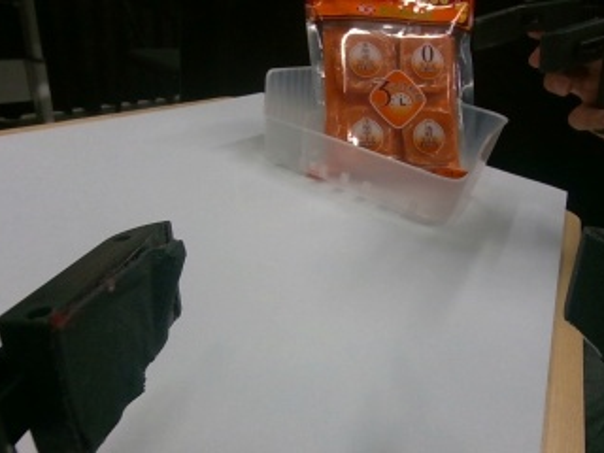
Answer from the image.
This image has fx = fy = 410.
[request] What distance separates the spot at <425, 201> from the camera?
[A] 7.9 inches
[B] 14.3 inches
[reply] [B]
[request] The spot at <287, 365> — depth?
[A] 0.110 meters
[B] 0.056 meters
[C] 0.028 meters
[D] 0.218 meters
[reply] [D]
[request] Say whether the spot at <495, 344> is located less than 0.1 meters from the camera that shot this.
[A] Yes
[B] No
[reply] [B]
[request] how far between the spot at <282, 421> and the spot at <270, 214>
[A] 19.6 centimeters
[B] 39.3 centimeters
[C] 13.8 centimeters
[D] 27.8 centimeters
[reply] [A]
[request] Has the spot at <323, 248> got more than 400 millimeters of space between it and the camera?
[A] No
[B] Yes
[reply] [A]
